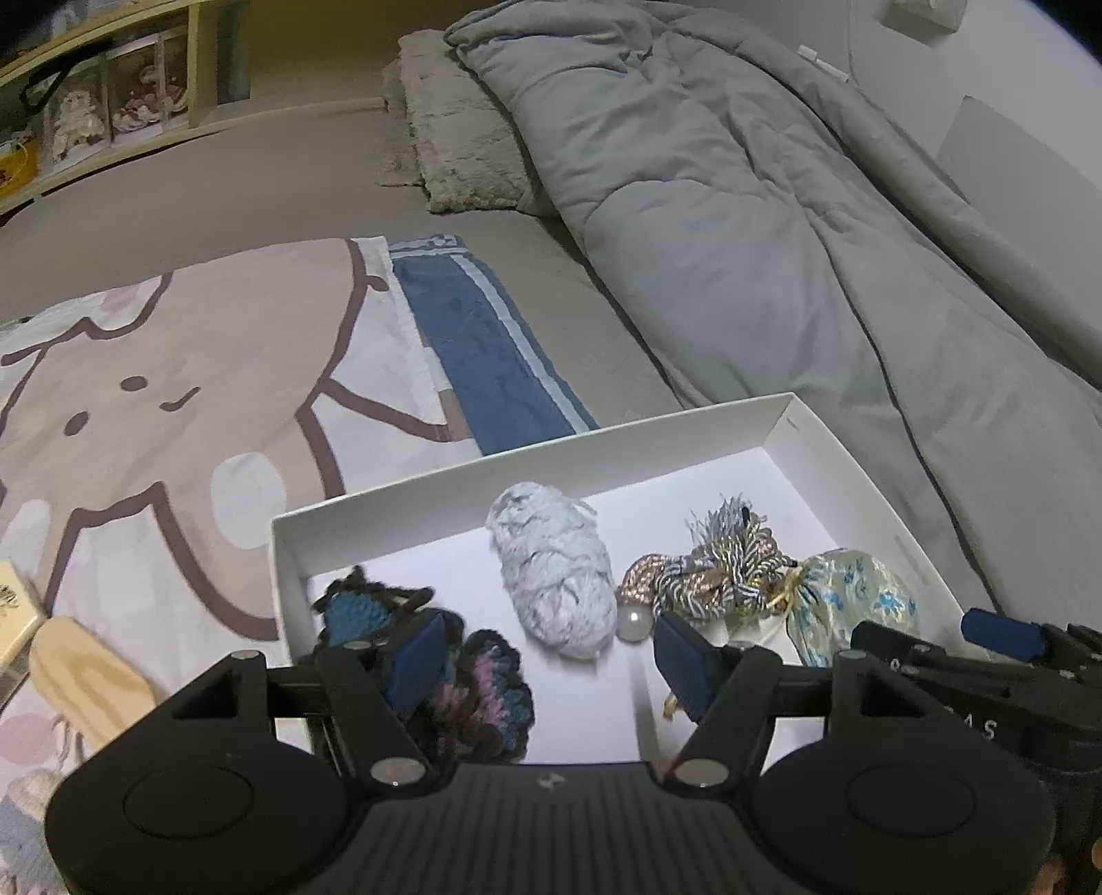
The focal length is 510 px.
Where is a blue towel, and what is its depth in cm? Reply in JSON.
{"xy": [483, 345], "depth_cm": 34.1}
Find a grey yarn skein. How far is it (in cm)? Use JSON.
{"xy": [558, 579], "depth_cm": 20.1}
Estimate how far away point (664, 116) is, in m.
0.414
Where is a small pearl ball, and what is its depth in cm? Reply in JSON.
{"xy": [634, 624], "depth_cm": 22.6}
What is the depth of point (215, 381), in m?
0.278
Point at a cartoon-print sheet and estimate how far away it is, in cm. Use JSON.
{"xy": [173, 414], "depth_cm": 25.8}
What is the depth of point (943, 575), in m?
0.245
